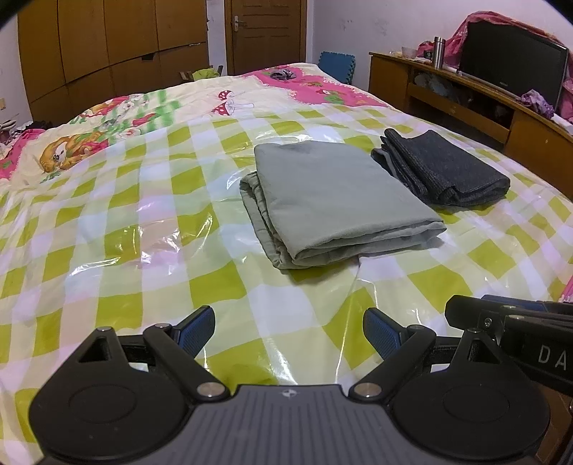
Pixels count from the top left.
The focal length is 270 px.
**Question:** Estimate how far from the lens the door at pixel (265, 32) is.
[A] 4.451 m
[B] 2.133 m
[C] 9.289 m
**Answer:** [B]

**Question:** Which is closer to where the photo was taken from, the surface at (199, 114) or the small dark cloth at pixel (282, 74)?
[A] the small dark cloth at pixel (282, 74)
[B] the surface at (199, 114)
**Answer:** [B]

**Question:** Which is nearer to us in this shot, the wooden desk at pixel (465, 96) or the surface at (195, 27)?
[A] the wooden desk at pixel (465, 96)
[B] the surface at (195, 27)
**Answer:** [A]

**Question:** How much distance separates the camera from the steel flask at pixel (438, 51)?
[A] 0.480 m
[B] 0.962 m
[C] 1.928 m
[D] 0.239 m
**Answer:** [B]

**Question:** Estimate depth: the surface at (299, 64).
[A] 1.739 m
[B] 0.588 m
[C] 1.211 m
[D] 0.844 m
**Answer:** [C]

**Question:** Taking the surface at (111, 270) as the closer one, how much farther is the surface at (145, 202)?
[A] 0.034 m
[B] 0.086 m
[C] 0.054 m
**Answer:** [B]

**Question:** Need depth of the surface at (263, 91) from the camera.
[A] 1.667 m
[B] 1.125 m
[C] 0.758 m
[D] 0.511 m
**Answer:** [C]

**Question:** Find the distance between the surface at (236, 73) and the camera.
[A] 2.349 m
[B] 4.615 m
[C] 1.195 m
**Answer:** [A]

